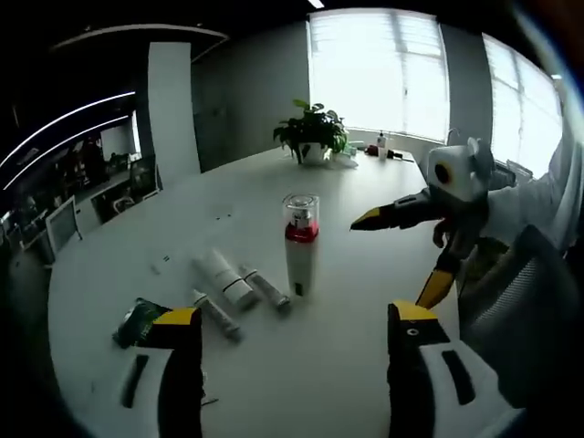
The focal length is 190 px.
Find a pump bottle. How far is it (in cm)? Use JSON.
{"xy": [300, 244], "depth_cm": 23.1}
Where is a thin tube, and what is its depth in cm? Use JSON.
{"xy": [217, 315], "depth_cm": 23.3}
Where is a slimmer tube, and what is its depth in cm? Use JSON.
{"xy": [265, 287], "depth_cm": 28.0}
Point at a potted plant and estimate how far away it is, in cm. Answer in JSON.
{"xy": [313, 137], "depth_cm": 89.7}
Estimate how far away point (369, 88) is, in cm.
182.8
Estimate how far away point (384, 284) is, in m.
0.301
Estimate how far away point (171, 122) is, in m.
2.070
